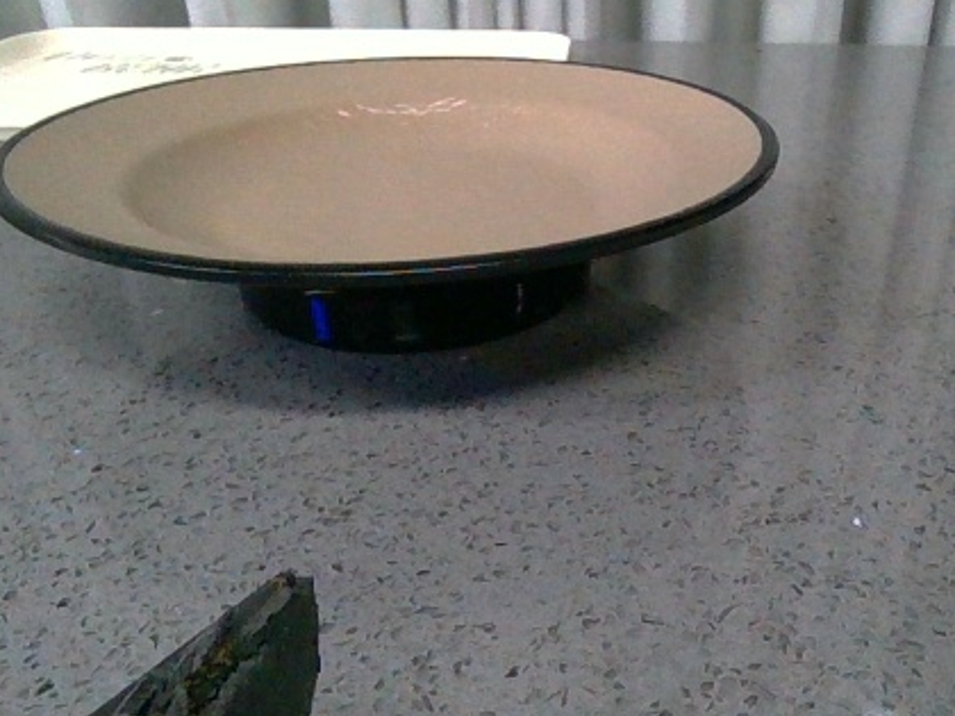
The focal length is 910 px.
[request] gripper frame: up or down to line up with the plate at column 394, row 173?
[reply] down
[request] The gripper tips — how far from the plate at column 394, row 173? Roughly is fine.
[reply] roughly 10 inches
